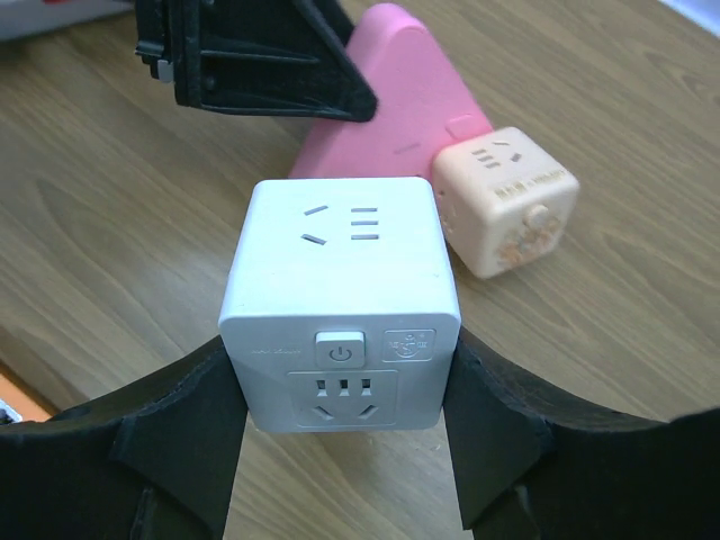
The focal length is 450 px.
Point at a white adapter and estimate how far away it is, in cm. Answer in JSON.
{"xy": [341, 312], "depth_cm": 10.5}
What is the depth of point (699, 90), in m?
0.353
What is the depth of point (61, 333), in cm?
24.9
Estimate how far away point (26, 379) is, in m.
0.239
